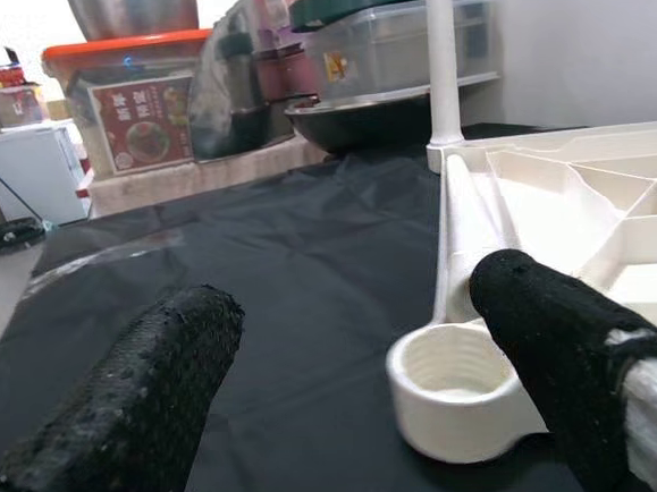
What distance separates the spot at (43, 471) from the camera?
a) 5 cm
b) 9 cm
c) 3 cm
a) 5 cm
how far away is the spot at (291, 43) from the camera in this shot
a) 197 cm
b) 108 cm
b) 108 cm
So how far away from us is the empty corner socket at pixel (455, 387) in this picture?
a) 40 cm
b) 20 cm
b) 20 cm
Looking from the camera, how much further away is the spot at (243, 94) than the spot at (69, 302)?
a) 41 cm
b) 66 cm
b) 66 cm
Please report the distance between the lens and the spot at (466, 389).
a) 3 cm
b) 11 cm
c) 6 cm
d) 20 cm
d) 20 cm
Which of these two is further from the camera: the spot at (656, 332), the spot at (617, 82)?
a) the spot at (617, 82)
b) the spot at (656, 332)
a) the spot at (617, 82)
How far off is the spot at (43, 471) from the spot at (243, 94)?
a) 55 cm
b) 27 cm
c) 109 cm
c) 109 cm
